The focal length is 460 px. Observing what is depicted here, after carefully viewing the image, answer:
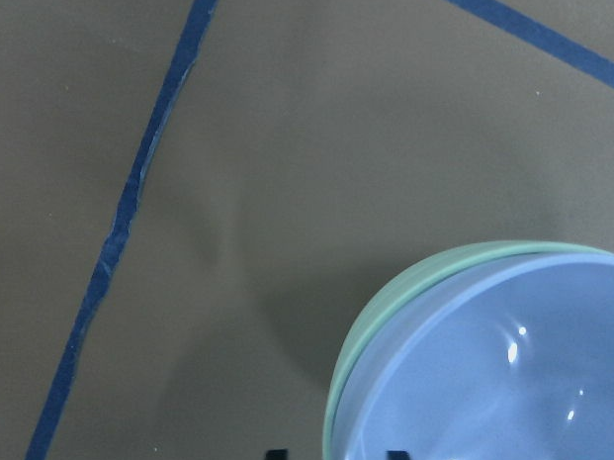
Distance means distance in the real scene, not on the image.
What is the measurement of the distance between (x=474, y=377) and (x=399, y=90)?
135mm

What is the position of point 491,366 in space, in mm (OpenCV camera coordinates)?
(85, 63, 211)

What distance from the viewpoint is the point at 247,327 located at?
0.224m

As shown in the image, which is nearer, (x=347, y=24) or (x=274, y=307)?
(x=347, y=24)

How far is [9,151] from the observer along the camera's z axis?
20.4cm

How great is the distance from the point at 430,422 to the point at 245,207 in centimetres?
13.0

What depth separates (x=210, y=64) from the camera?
0.660 feet

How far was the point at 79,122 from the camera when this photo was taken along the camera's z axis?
7.99 inches

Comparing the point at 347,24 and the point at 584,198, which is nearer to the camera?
the point at 347,24

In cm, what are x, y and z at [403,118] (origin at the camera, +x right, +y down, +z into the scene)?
(4.4, -5.1, 21.0)

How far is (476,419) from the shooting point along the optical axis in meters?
0.211

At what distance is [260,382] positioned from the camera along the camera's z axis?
0.751 ft

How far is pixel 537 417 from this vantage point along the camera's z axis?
0.211m

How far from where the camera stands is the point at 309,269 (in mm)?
220

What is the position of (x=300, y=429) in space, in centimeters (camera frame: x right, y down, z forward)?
(-0.4, 10.2, 23.5)

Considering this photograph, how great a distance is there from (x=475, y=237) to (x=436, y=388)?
2.86 inches

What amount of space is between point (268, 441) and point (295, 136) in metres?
0.154

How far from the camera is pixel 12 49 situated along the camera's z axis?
196 millimetres

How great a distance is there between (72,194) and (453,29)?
186 mm

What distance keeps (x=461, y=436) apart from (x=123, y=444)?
0.165 m
